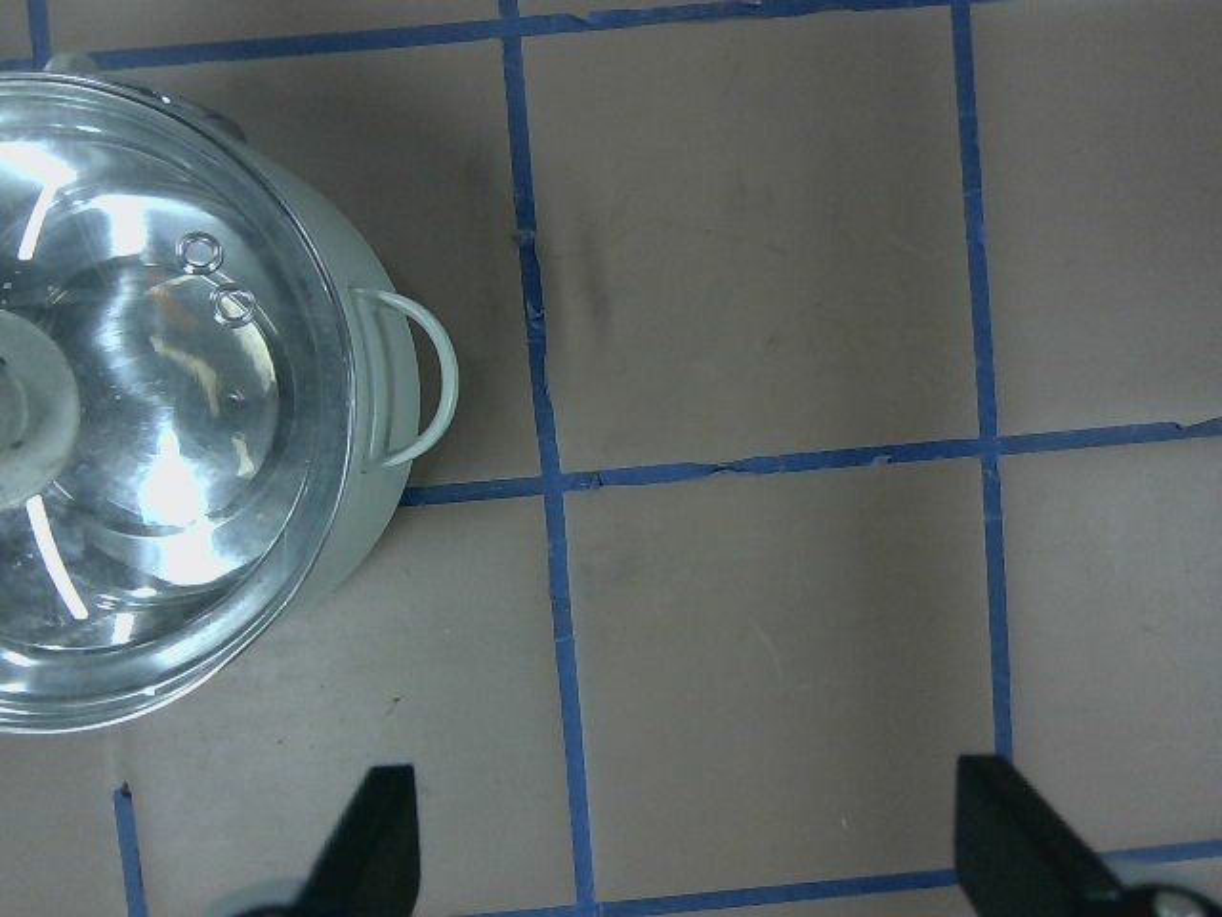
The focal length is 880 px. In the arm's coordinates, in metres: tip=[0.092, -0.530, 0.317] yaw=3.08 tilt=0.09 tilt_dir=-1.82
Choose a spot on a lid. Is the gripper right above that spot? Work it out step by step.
Lid: at (176, 367)
Spot straight below the gripper: (630, 565)
Error right in the image: about -0.209 m
Error up in the image: about 0.102 m
Image right, in the arm's axes = (cos(yaw), sin(yaw)) = (cos(3.08), sin(3.08)) = (-0.998, 0.062)
Image up, in the arm's axes = (-sin(yaw), cos(yaw)) = (-0.062, -0.998)
Move = error right * image right + error up * image up = -0.209 * (-0.998, 0.062) + 0.102 * (-0.062, -0.998) = (0.202, -0.115) m
Target = tip + move = (0.092, -0.530) + (0.202, -0.115) = (0.294, -0.645) m
Distance to move = sqrt(0.202^2 + (-0.115)^2) = 0.232 m
Lined up (within 0.02 m)? 0.232 >= 0.02, so no
